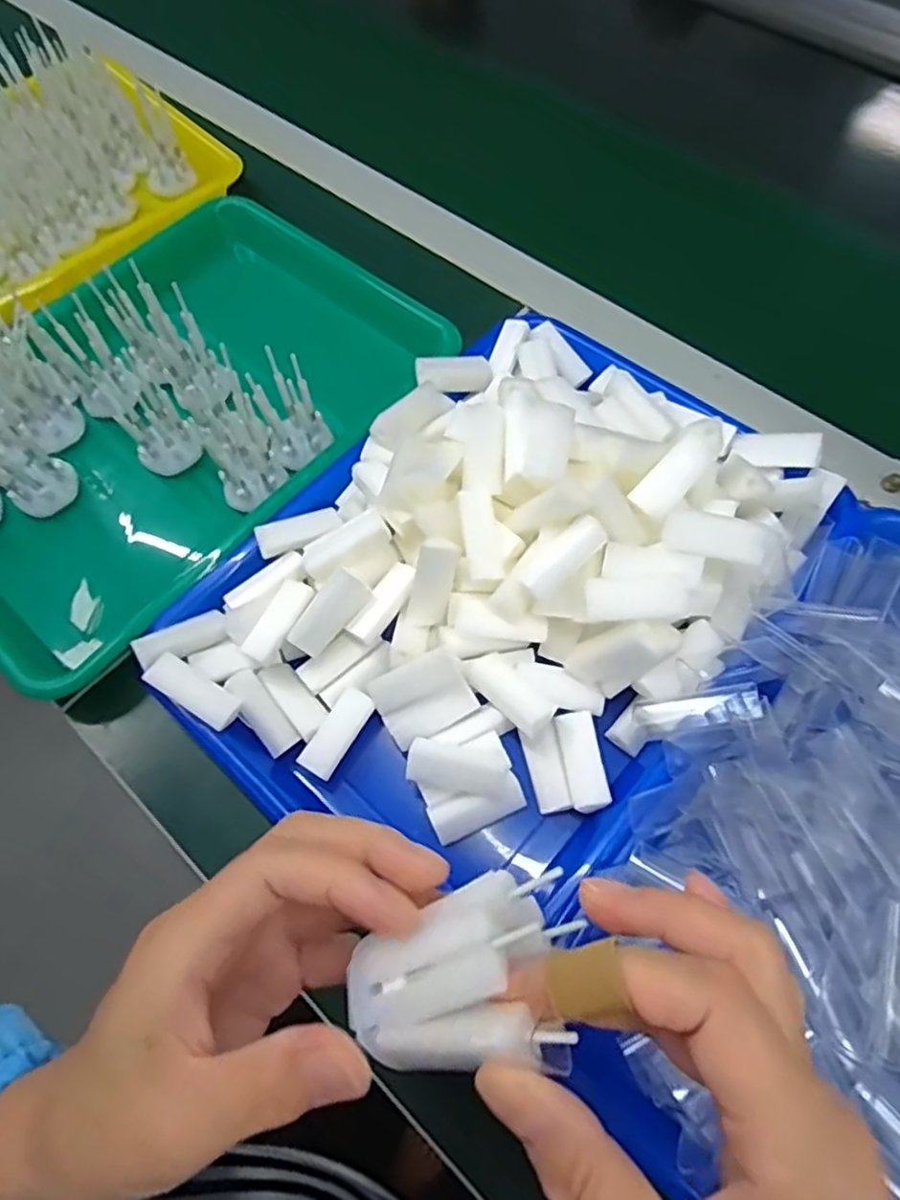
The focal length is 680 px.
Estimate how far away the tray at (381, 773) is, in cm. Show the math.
Opposite edges: (184, 724), (690, 424)
Real span ≈ 30.5 cm
Apparent span = √((690 − 184)² + (724 − 424)²) = 588 px
Distance from the camera = focal length × real span ÷ apparent span = 680 × 30.5 ÷ 588 = 35.3 cm
